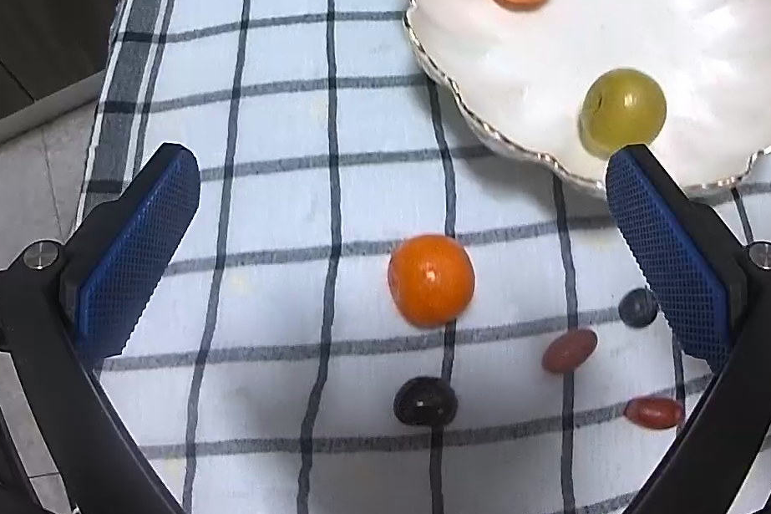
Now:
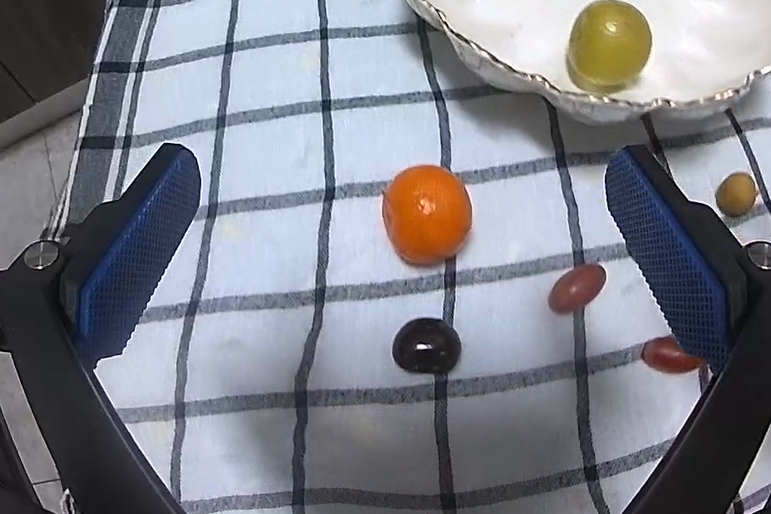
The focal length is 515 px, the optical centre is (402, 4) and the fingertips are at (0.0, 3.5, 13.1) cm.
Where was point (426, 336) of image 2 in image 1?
[426, 394]
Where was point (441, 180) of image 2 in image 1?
[446, 253]
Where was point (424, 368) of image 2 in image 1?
[422, 422]
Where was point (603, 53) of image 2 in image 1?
[618, 125]
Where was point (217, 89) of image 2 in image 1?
[225, 136]
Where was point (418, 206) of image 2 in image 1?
[424, 278]
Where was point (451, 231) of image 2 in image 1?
[454, 303]
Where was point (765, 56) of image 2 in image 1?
[770, 132]
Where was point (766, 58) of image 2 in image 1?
out of view
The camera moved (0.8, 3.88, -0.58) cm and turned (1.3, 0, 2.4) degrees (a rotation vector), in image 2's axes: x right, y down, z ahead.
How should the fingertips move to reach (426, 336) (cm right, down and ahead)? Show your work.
In image 1: (426, 394)
Lens distortion: too large to triangulate
Depth: about 17.9 cm
Right of the camera: about 1.0 cm
Down from the camera: about 13.6 cm
Offset = (right, down, depth) - fingertips = (1.0, 13.6, 17.9) - (0.0, 3.5, 13.1) = (1.0, 10.1, 4.8) cm
Between the fingers? no
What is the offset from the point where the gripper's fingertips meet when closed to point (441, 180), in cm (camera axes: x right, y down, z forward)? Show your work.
In image 1: (446, 253)
Lens distortion: too large to triangulate
Depth: about 21.4 cm
Right of the camera: about 1.7 cm
Down from the camera: about 7.6 cm
Offset = (right, down, depth) - fingertips = (1.7, 7.6, 21.4) - (0.0, 3.5, 13.1) = (1.7, 4.1, 8.3) cm
Between the fingers? no
